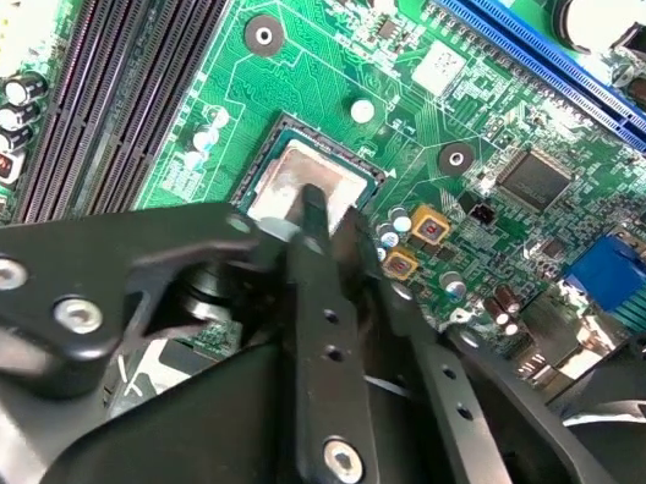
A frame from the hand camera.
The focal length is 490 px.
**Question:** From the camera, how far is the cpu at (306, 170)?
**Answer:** Around 16.3 cm

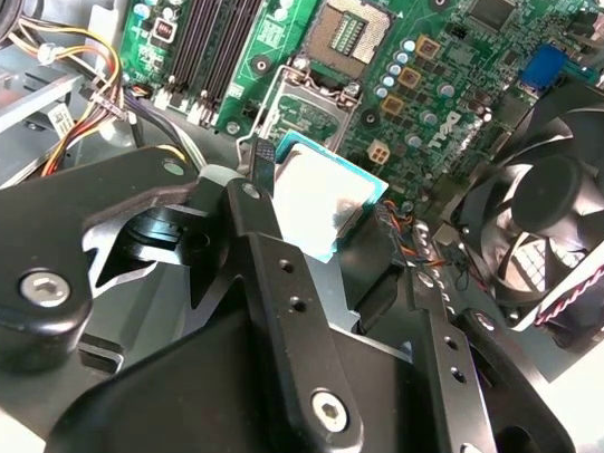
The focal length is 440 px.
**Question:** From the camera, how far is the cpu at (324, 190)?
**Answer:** Around 14.6 cm

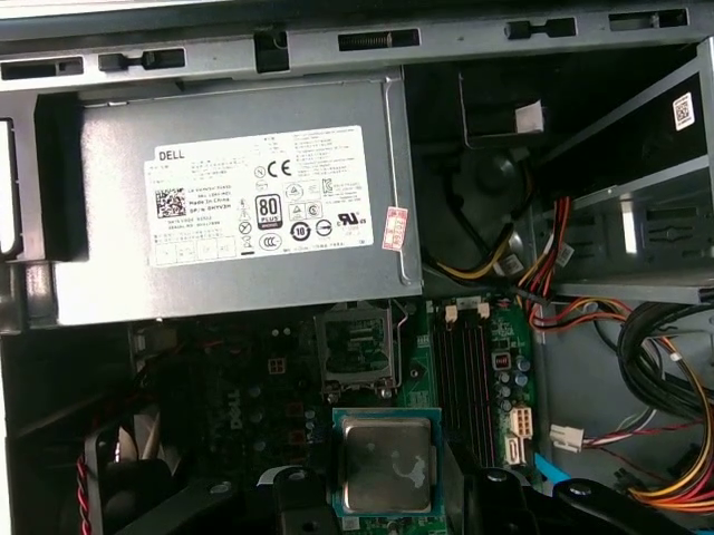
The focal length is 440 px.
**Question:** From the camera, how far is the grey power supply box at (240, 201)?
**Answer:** Around 15.4 cm

